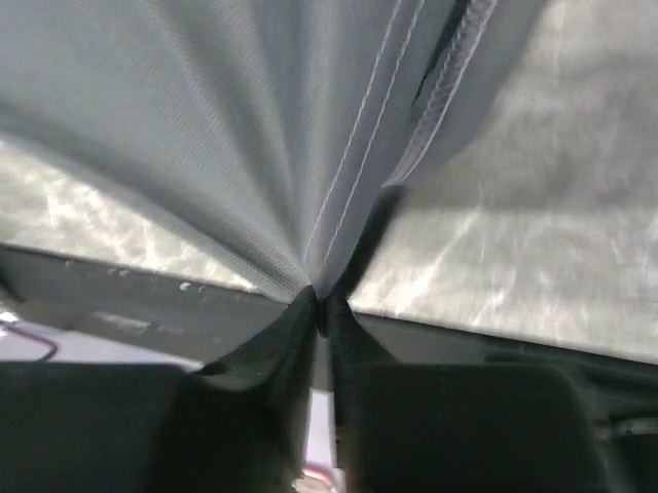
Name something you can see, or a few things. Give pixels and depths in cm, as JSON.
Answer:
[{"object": "table", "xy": [514, 236], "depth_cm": 16.3}, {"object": "grey shirt", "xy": [226, 123], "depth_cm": 15.6}]

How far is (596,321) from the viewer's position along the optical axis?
185mm

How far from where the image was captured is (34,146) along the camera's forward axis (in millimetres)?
204

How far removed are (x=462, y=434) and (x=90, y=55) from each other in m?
0.185

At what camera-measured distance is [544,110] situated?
0.124 meters

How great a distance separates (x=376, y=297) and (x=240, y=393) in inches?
7.19

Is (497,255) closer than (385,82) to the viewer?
No

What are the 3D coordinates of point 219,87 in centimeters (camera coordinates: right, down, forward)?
(-4.2, -5.6, 14.5)

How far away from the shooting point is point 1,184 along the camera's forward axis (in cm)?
25.4

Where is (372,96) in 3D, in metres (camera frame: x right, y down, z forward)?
(0.011, -0.046, 0.124)

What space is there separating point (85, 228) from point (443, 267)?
0.747 ft

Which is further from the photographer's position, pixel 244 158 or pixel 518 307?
pixel 518 307

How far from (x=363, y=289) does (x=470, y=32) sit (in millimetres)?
140

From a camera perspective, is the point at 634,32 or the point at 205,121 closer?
the point at 634,32

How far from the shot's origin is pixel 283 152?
15.1cm

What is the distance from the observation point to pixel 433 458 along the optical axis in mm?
29

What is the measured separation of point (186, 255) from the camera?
24.8cm

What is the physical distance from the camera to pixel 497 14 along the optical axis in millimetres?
107
